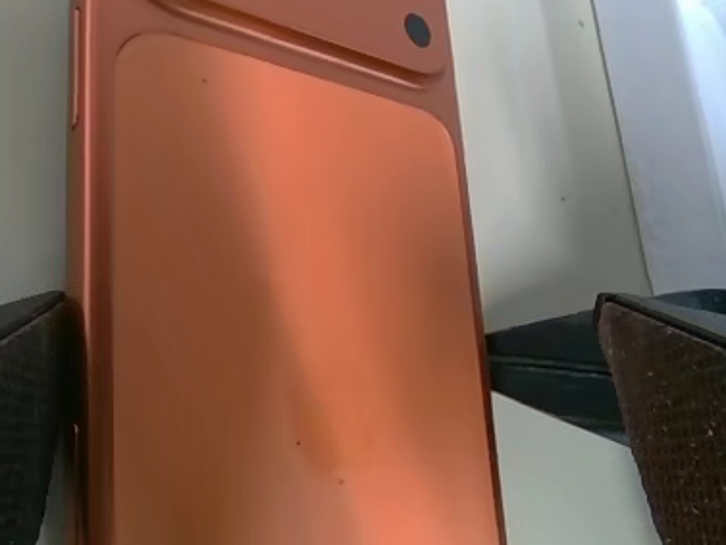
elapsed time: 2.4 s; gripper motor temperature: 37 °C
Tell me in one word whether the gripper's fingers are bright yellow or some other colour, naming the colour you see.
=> Black
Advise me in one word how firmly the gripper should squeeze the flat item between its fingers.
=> Gently
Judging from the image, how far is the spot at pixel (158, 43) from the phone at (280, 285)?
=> 1.4 inches.
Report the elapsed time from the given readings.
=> 2.4 s
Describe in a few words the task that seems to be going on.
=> Gripping or positioning a phone
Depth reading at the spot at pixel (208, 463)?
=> 3.6 inches.
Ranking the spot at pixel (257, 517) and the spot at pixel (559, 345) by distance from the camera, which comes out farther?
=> The spot at pixel (559, 345).
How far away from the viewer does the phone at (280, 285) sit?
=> 4.1 inches.
